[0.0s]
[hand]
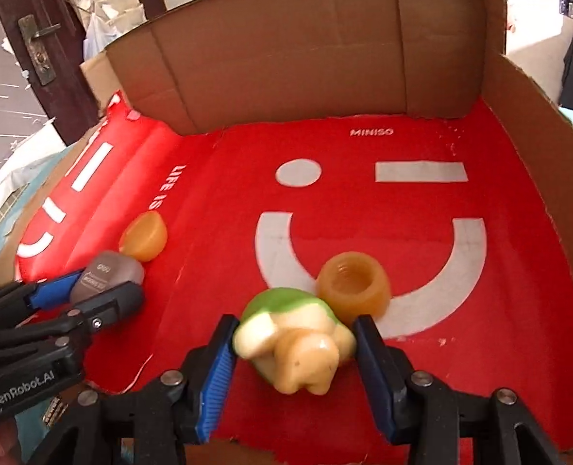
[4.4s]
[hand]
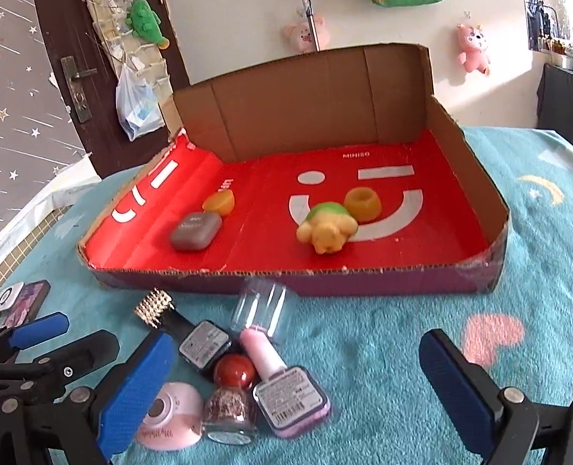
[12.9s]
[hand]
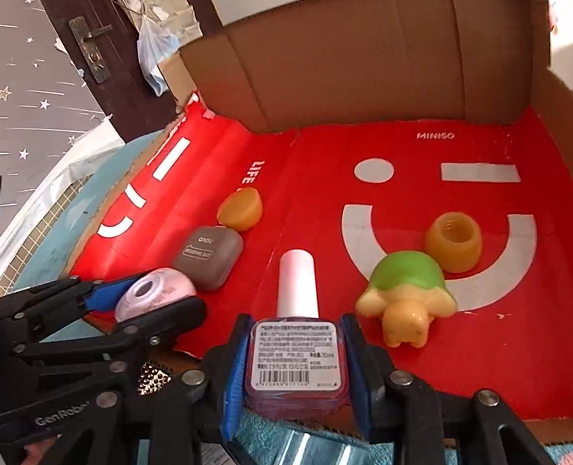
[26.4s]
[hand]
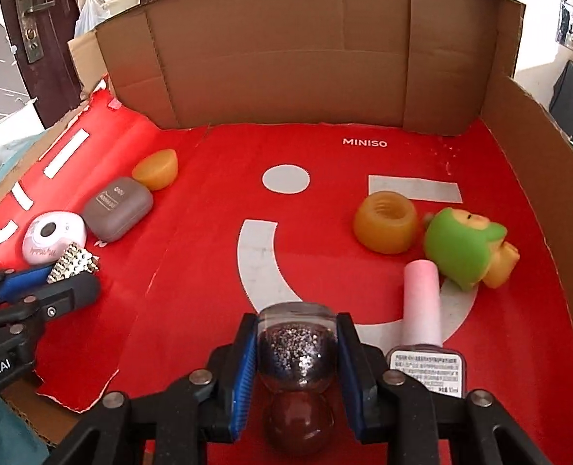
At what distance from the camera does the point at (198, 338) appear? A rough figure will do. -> 129 mm.
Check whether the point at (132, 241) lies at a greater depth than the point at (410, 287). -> Yep.
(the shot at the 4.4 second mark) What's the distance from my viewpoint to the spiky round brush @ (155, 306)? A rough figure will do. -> 220 mm.
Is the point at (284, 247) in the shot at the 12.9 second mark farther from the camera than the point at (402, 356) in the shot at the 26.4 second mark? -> Yep.
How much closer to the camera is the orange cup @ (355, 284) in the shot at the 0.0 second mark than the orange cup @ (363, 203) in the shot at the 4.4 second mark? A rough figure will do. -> 129 mm.
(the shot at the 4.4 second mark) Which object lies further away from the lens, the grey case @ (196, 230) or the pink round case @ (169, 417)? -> The grey case.
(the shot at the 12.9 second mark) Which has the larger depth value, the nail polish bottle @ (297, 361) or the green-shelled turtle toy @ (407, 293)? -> The green-shelled turtle toy.
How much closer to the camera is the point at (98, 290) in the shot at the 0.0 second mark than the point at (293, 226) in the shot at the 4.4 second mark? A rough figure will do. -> 130 mm.
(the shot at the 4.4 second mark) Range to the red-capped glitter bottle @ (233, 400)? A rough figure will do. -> 142 mm.
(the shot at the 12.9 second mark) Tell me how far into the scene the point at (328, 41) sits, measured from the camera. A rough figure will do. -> 227 mm.
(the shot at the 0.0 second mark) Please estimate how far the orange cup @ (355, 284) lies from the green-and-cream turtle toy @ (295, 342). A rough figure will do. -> 51 mm.
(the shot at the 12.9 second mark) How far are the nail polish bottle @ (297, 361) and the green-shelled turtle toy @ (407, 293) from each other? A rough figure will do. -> 58 mm.
